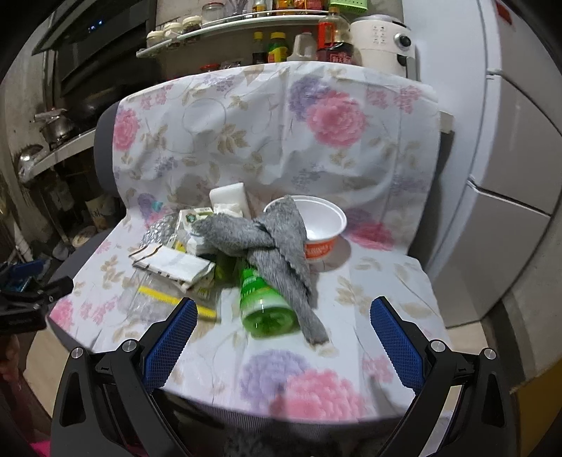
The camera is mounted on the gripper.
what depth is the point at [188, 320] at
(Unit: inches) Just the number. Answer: 3.8
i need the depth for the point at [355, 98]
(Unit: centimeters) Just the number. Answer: 31.9
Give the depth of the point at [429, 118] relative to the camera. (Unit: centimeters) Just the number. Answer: 29.1
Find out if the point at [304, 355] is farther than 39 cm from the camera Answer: no
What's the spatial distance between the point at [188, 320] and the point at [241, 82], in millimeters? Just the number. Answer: 417
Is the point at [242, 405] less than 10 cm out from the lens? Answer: no
